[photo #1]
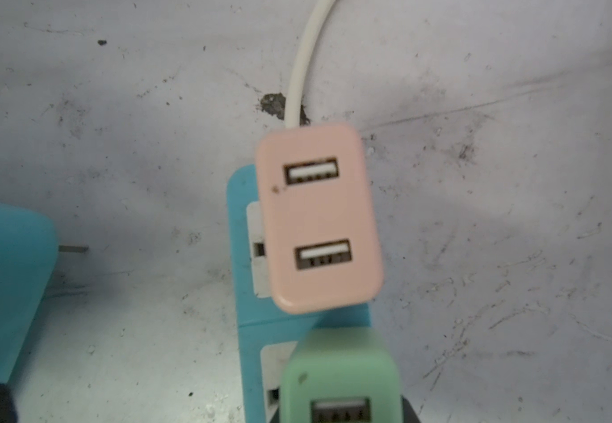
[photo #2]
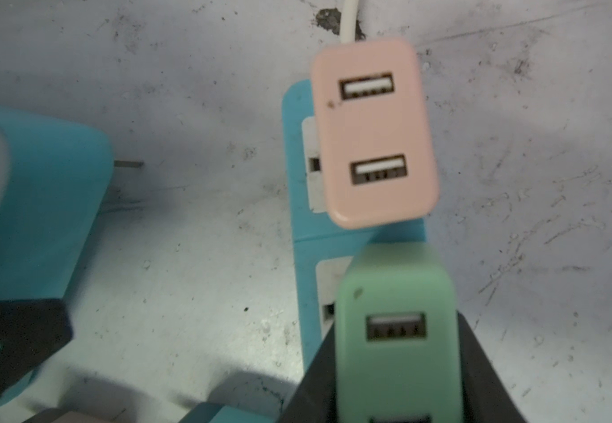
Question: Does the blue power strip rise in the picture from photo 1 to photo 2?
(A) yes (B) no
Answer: A

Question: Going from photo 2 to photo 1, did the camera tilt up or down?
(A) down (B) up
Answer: B

